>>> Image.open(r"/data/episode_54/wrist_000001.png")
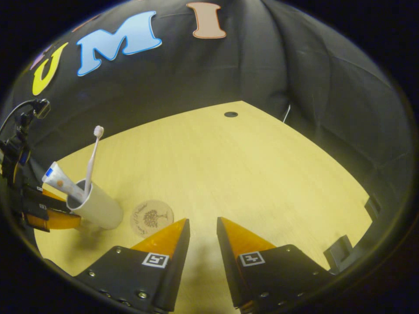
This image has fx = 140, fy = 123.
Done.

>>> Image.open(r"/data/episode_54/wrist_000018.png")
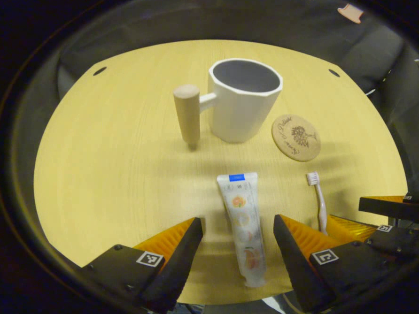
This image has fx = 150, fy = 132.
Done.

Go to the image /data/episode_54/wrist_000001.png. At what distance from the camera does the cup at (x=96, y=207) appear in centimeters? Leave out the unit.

15.6

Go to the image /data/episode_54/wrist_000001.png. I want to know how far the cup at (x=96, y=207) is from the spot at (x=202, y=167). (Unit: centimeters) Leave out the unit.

22.3

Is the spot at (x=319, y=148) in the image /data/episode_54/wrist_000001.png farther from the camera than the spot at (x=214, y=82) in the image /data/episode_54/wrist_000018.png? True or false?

true

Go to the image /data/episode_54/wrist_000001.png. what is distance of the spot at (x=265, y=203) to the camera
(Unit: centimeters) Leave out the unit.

21.8

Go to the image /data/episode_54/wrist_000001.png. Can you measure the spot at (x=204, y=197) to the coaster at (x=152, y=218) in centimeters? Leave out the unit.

10.3

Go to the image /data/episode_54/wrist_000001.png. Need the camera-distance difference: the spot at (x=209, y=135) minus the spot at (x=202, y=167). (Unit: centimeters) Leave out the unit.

9.3

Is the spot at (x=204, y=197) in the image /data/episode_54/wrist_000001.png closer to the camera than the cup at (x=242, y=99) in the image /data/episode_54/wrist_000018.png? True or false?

false

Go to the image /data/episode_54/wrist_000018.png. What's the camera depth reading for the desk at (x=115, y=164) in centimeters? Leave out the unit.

21.1

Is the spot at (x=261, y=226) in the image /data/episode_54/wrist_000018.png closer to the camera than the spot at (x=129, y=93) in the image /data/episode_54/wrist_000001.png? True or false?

true

